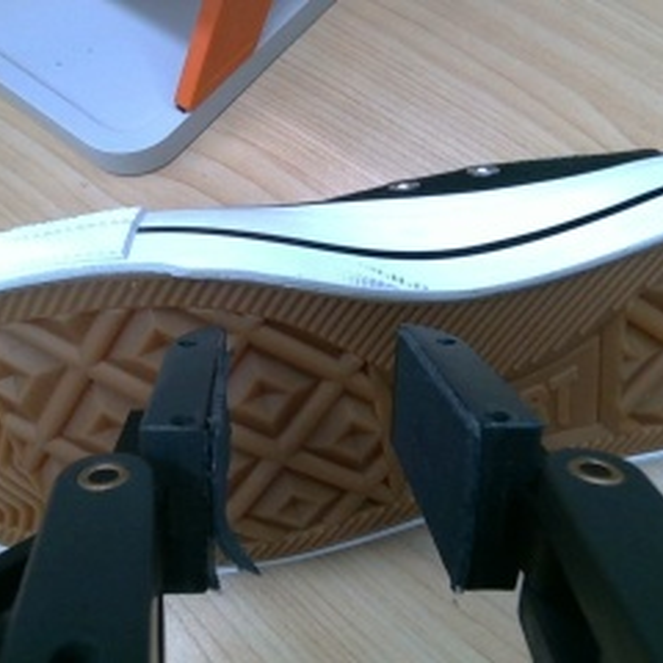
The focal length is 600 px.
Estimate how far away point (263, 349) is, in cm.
12.2
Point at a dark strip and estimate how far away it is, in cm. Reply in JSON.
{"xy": [440, 255], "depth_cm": 12.5}
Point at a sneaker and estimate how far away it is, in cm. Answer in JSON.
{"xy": [631, 272], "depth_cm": 12.2}
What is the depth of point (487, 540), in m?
0.075
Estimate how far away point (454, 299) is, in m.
0.120
